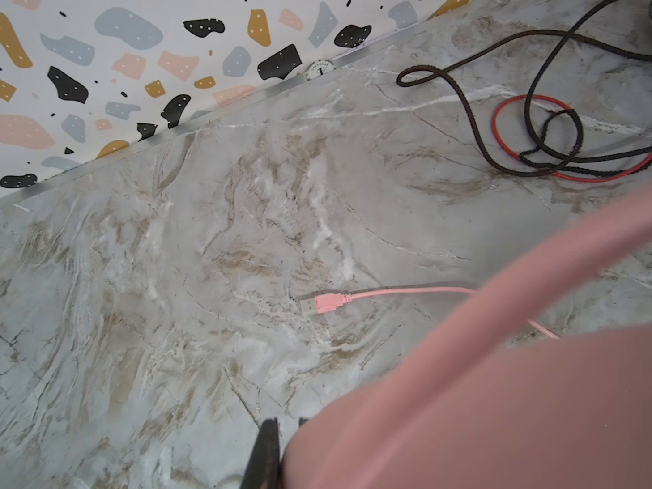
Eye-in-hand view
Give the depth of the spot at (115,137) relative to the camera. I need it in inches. 15.7 inches
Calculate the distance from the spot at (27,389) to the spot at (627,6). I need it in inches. 30.1 inches
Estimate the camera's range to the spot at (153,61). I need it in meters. 0.346 meters
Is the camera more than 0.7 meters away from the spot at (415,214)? no
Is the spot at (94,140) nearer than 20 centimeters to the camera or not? no
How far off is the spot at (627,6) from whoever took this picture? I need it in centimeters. 38.8 centimeters
